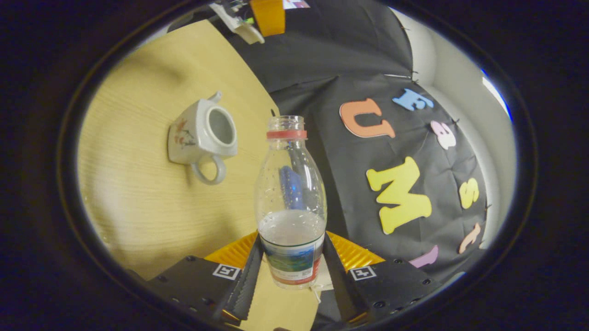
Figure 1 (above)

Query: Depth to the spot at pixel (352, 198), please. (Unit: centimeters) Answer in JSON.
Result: {"result_cm": 65.5}
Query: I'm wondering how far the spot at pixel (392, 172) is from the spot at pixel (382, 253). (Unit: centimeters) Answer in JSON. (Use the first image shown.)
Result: {"result_cm": 44.1}
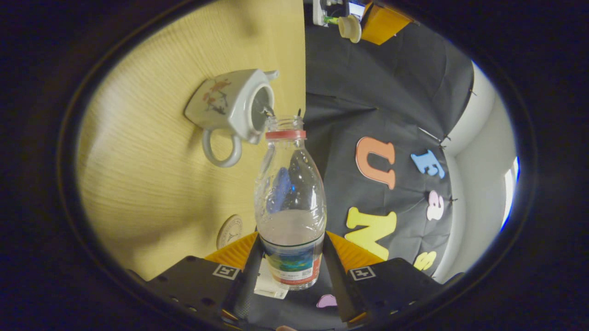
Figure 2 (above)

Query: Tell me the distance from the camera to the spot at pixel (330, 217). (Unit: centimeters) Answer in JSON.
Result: {"result_cm": 66.8}
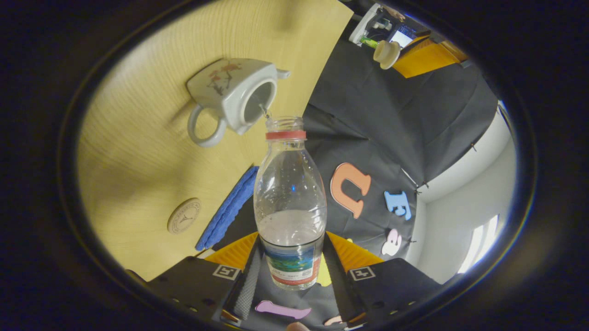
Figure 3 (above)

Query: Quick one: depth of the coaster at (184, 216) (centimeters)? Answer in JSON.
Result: {"result_cm": 22.0}
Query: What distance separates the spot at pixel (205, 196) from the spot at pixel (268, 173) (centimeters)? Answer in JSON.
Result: {"result_cm": 23.2}
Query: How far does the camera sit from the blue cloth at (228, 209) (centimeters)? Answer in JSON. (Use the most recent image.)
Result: {"result_cm": 37.9}
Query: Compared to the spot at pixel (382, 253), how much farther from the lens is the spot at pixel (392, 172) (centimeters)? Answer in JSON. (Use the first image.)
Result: {"result_cm": 10.0}
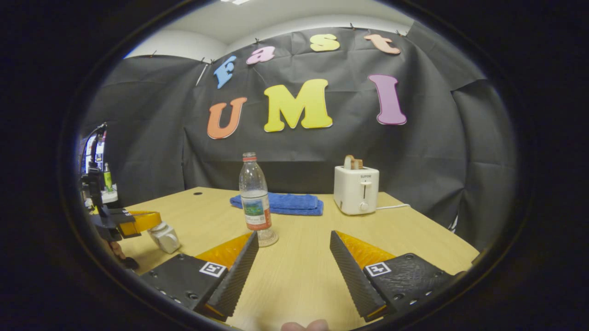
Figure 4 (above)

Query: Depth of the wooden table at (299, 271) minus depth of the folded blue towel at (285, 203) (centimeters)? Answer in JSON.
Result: {"result_cm": -30.2}
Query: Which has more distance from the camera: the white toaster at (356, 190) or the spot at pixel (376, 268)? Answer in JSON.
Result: {"result": "white toaster at (356, 190)"}
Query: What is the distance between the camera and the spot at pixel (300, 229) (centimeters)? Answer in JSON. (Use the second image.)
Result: {"result_cm": 10.1}
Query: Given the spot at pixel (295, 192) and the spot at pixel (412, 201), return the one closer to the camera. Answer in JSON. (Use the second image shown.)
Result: {"result": "spot at pixel (295, 192)"}
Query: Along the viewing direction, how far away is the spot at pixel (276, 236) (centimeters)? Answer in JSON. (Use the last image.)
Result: {"result_cm": 33.5}
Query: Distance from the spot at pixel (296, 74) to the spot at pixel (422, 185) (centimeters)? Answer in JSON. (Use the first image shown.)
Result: {"result_cm": 98.2}
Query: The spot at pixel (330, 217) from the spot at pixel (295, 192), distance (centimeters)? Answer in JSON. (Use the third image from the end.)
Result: {"result_cm": 62.2}
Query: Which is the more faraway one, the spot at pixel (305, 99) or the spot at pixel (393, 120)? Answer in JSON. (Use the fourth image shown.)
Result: {"result": "spot at pixel (305, 99)"}
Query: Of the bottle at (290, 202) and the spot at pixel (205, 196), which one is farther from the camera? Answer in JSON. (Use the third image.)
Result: {"result": "spot at pixel (205, 196)"}
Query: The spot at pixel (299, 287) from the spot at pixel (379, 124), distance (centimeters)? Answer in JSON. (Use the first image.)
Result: {"result_cm": 81.5}
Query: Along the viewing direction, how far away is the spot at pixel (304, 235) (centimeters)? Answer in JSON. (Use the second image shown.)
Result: {"result_cm": 10.2}
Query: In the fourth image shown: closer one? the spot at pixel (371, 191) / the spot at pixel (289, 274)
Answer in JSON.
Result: {"result": "spot at pixel (289, 274)"}
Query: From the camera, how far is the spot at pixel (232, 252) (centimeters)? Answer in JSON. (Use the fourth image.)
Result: {"result_cm": 9.8}
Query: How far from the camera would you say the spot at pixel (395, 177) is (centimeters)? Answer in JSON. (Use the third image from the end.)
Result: {"result_cm": 67.7}
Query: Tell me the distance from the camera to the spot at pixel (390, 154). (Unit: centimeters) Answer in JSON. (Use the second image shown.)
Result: {"result_cm": 66.3}
